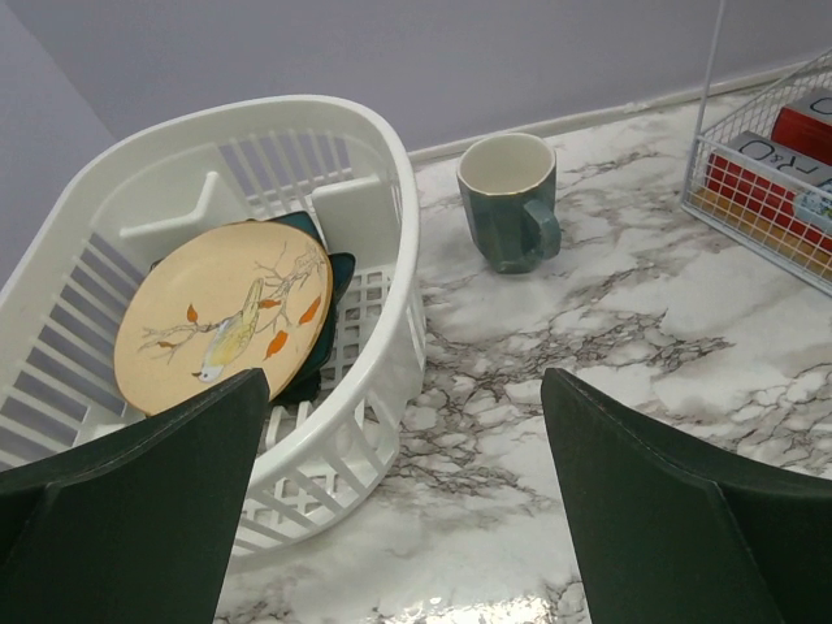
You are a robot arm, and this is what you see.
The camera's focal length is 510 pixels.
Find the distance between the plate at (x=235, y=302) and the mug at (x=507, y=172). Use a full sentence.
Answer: The mug at (x=507, y=172) lies at a distance from the plate at (x=235, y=302) of about 27.1 cm.
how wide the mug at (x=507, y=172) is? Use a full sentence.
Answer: Measured across, the mug at (x=507, y=172) comes to 7.6 cm.
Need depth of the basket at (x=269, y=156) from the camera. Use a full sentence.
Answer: The estimated depth of the basket at (x=269, y=156) from the camera is 52.4 cm.
